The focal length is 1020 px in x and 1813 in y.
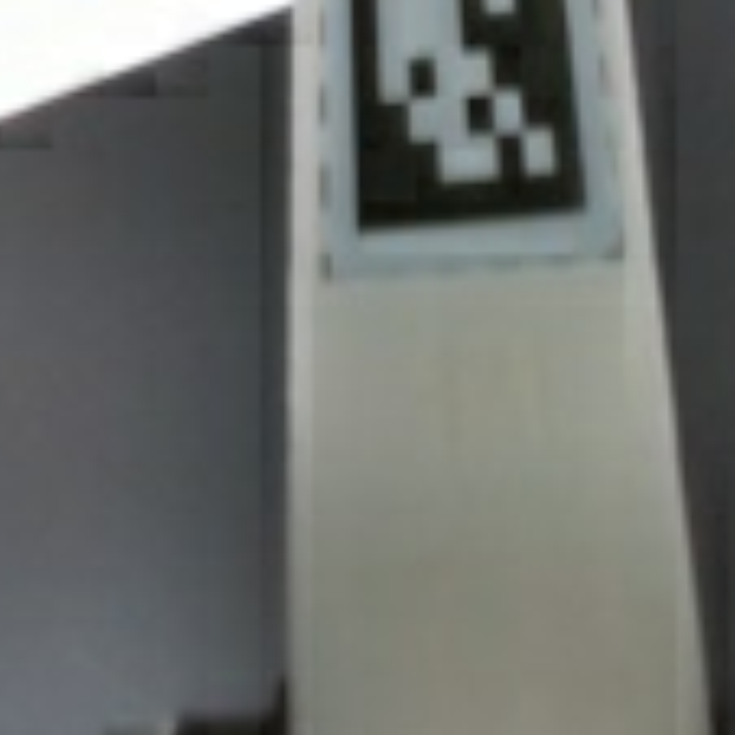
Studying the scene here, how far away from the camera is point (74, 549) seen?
334 mm

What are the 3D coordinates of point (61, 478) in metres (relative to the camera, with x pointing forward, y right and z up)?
(0.316, -0.091, -0.018)

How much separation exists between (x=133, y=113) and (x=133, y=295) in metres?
0.04

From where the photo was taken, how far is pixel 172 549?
33.7 centimetres

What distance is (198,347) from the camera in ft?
0.95

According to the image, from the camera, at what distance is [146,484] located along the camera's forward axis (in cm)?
31.9

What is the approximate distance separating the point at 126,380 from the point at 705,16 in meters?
0.17

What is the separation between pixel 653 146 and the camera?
0.847 feet

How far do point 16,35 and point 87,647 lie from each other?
19.3 centimetres

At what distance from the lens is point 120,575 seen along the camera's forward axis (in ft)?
1.13

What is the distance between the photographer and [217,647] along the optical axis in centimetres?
36.8

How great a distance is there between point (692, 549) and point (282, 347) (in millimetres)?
153

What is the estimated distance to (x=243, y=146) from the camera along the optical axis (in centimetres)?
25.3

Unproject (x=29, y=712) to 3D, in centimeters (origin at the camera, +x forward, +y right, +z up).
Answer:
(38.3, -12.1, -6.9)

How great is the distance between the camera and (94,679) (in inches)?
14.73

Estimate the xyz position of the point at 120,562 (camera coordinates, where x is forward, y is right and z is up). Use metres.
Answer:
(0.339, -0.079, -0.035)
